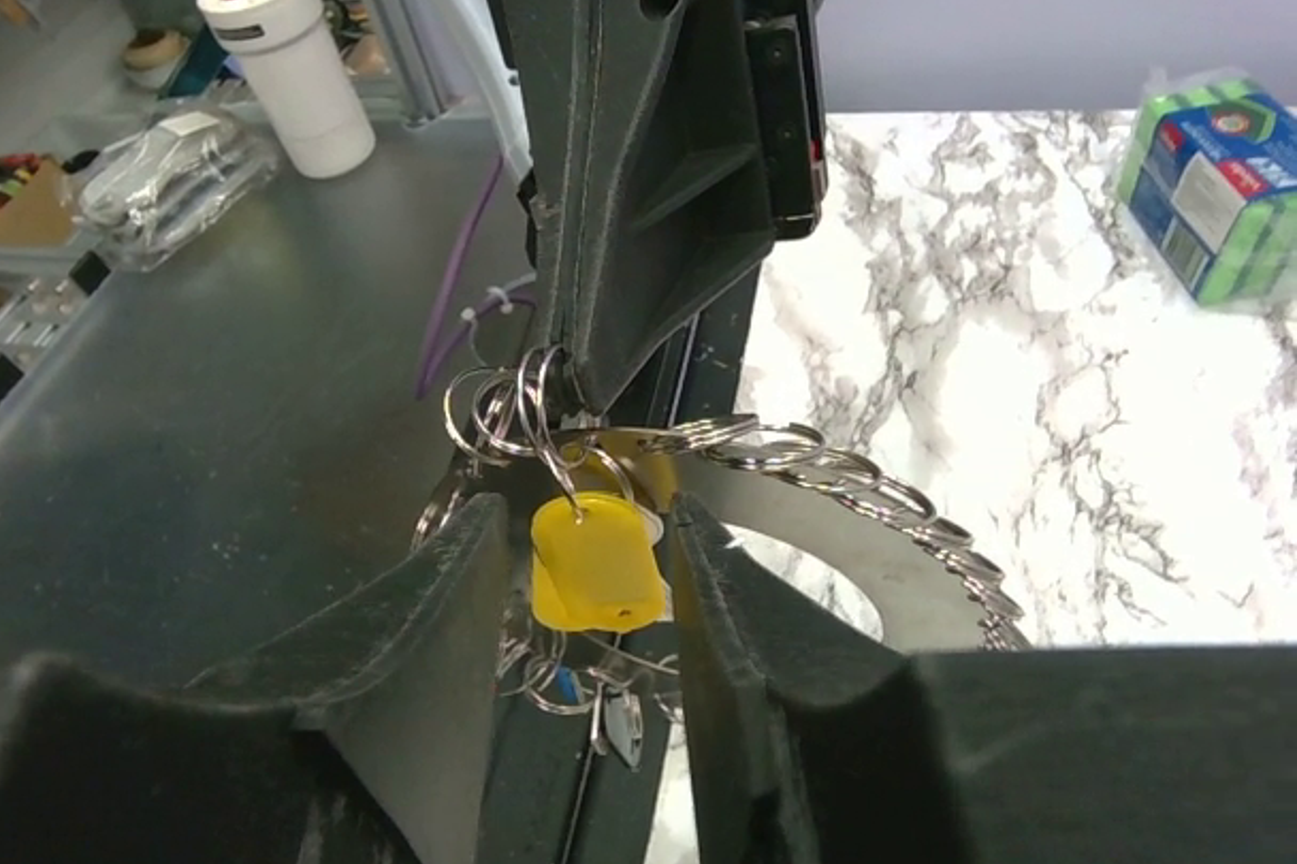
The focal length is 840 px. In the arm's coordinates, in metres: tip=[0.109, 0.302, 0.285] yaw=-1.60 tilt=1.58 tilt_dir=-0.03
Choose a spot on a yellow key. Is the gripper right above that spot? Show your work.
Yellow key: pixel (598, 583)
Going straight down, the gripper lands at: (610, 589)
Gap right in the picture ≈ -0.002 m
Gap up in the picture ≈ 0.002 m
Picture right, in the arm's axes = (cos(yaw), sin(yaw)) = (cos(-1.60), sin(-1.60)) = (-0.029, -1.000)
Picture up, in the arm's axes = (-sin(yaw), cos(yaw)) = (1.000, -0.029)
Move = gap right × picture right + gap up × picture up = -0.002 × (-0.029, -1.000) + 0.002 × (1.000, -0.029) = (0.002, 0.002) m
Target = tip + move = (0.109, 0.302) + (0.002, 0.002) = (0.111, 0.304) m
Length of the move = √(0.002² + 0.002²) = 0.003 m
Lined up (within 0.02 m)? 0.003 < 0.02, so yes
